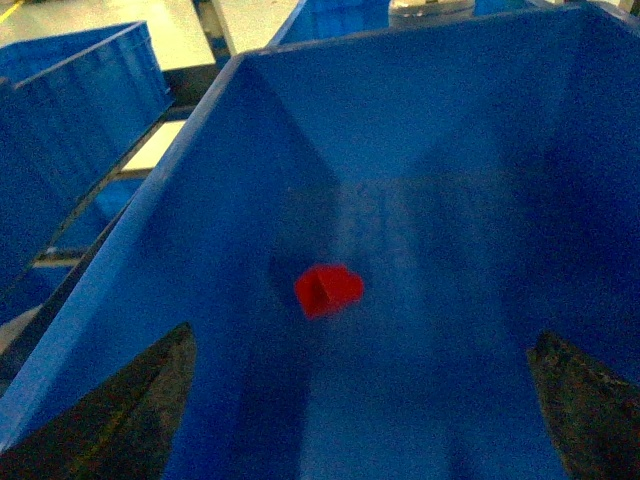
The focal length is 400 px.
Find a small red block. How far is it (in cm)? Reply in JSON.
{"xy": [329, 288], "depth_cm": 36.6}
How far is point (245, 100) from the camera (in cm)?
38.7
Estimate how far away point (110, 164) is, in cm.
67.3
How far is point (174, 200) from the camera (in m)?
0.25
